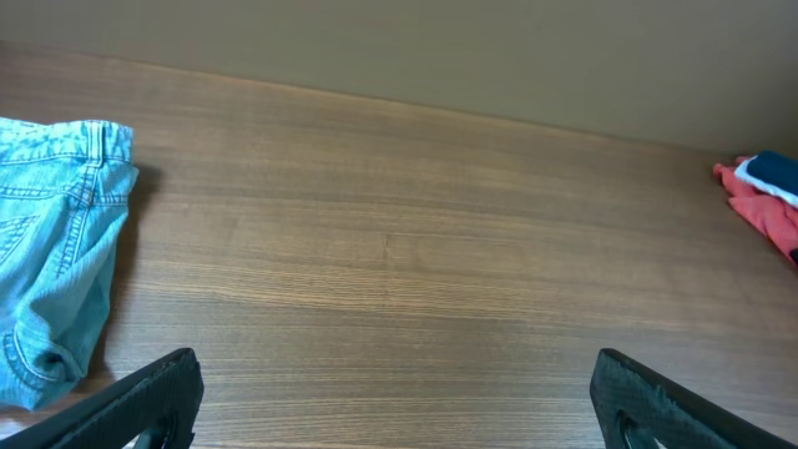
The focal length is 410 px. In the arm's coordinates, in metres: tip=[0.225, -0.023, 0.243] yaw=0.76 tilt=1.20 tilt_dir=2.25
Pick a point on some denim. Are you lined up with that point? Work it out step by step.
Denim: at (67, 172)
Where the gripper would land, going straight down: below the picture
Gap right in the picture ≈ -0.265 m
Gap up in the picture ≈ 0.239 m
Picture right, in the arm's axes = (cos(yaw), sin(yaw)) = (cos(0.76), sin(0.76)) = (0.725, 0.689)
Picture up, in the arm's axes = (-sin(yaw), cos(yaw)) = (-0.689, 0.725)
Move = gap right * picture right + gap up * picture up = -0.265 * (0.725, 0.689) + 0.239 * (-0.689, 0.725) = (-0.357, -0.009) m
Target = tip + move = (0.225, -0.023) + (-0.357, -0.009) = (-0.132, -0.032) m
Length of the move = sqrt((-0.357)^2 + (-0.009)^2) = 0.357 m
Lined up (within 0.02 m)? 0.357 >= 0.02, so no
